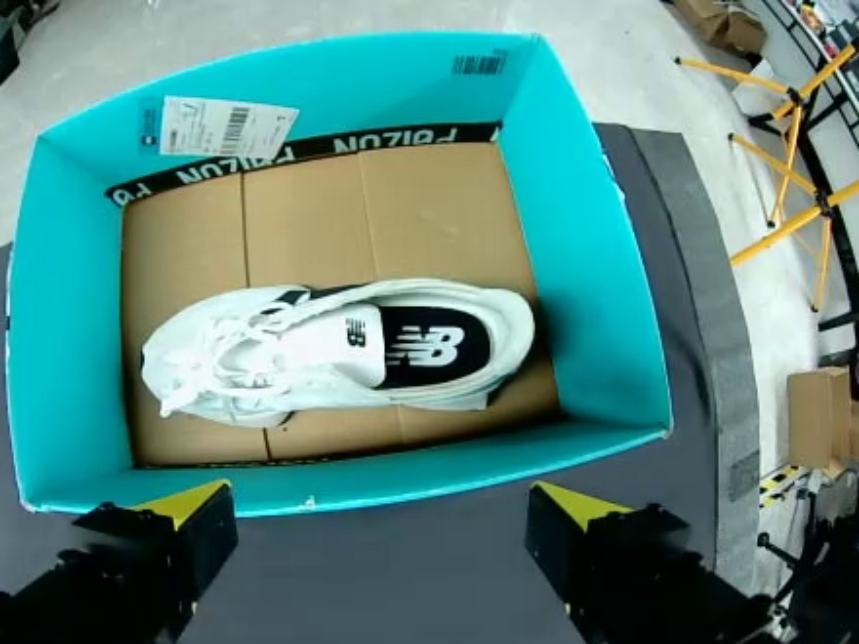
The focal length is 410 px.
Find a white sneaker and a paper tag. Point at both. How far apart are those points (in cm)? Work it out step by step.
White sneaker: at (246, 356), depth ≈ 25.7 cm
Paper tag: at (200, 127), depth ≈ 27.8 cm
Offset in the image plane ≈ 19.2 cm
Depth offset = 27.8 - 25.7 = 2.1 cm
Straight-line distance = sqrt(offset in the image plane^2 + depth offset^2) = sqrt(19.2^2 + 2.1^2) = 19.3 cm
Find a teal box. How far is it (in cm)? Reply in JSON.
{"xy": [412, 79], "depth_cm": 26.7}
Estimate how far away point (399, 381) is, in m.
0.287
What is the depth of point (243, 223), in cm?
35.6
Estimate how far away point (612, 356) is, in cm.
24.0
